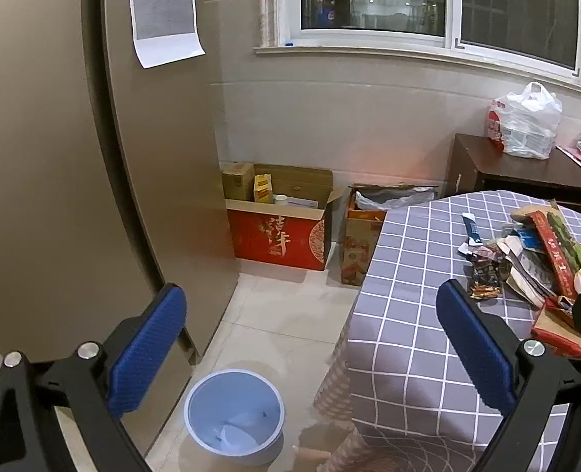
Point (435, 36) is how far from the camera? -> It's about 40.2 inches away.
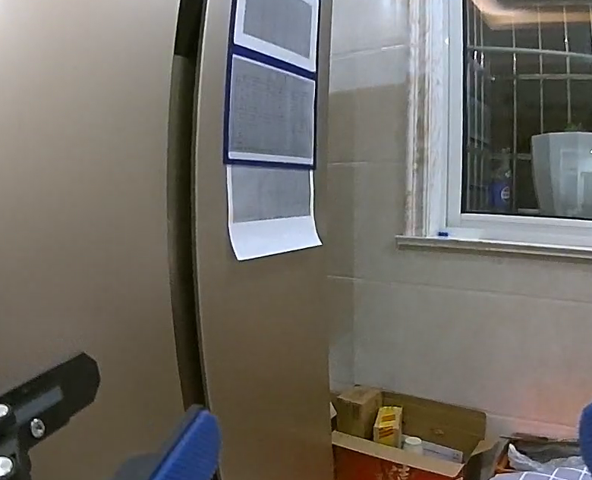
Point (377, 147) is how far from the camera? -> It's about 59.0 inches away.
